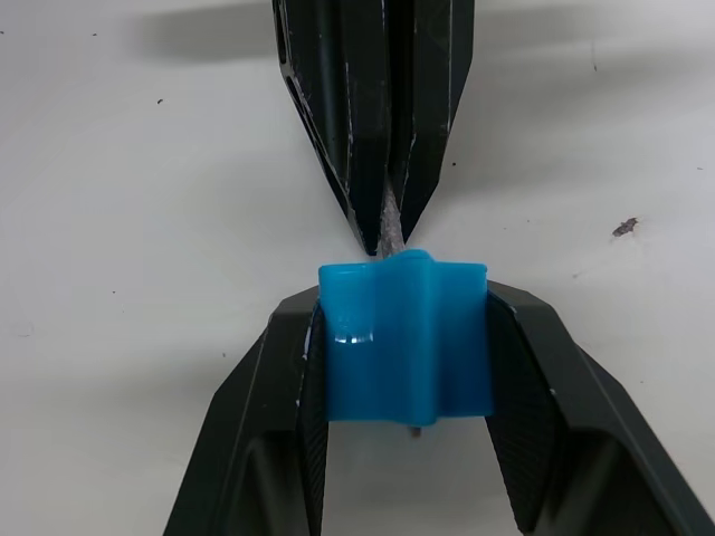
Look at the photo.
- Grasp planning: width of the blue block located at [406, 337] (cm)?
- Roughly 2.9 cm
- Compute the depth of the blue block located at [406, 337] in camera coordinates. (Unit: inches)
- Roughly 3.0 in
